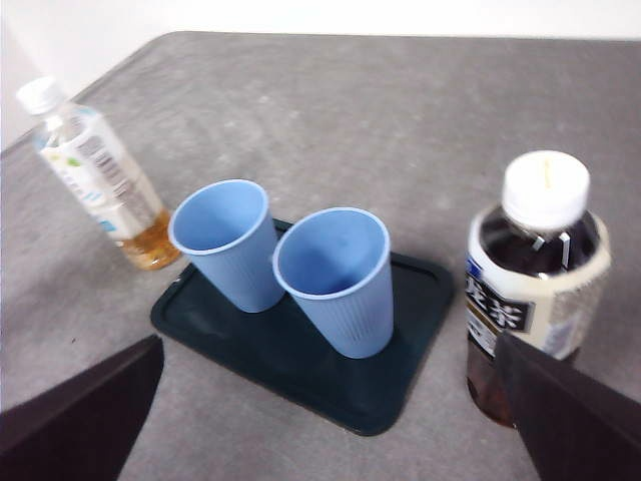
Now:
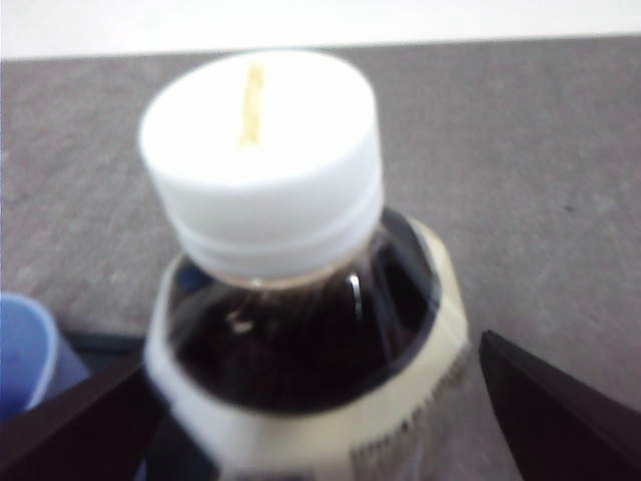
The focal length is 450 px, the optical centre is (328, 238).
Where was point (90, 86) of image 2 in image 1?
[352, 62]
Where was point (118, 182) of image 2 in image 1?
[374, 144]
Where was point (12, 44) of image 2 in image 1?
[297, 21]
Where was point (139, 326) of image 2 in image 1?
hidden
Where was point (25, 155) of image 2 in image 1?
[310, 115]
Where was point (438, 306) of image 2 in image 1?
[598, 248]
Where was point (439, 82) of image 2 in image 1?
out of view
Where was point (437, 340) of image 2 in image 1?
[595, 262]
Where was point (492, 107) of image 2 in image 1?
out of view
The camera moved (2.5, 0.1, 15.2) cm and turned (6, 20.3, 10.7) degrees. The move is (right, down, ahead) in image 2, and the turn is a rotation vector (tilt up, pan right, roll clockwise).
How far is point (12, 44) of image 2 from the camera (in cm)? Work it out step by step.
In image 1: (297, 21)
Lens distortion: small
With the camera's turn undone = (297, 21) rotated by (-6, -20.3, -10.7) degrees = (92, 82)
Shift in x = 92 − 12 = 80 px
Pixels from centre = 92 − 328 = -236 px
Depth = (focal length × move right − pixels from centre × move ahead) / shift = (450 × 2.5 − (-236) × 15.2) / 80 = (1125 − (-3587.2)) / 80 = 4712.2 / 80 = 58.9 cm
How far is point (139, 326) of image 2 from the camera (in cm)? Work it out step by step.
In image 1: hidden, so can't triangulate
Estimated depth ≈ 28.9 cm
